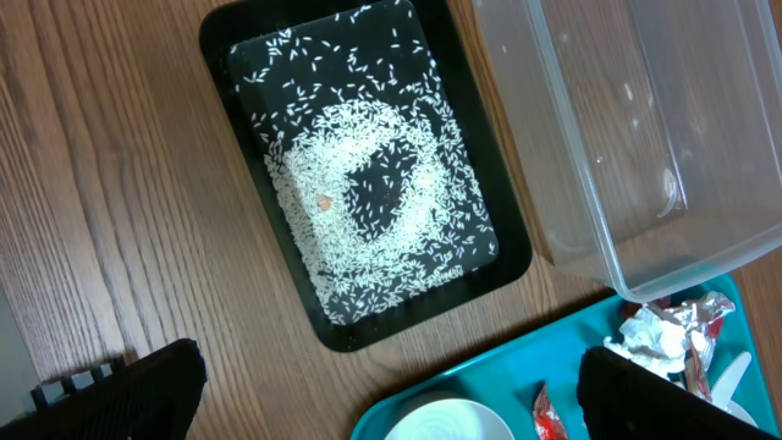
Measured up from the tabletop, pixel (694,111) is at 2.7 centimeters.
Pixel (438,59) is 0.0 centimeters above the tabletop.
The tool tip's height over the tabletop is 24.6 centimeters.
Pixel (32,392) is 1.9 centimeters above the tabletop.
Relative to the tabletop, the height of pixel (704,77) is 4.3 centimeters.
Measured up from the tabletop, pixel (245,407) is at 0.0 centimeters.
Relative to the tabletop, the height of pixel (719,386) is 2.6 centimeters.
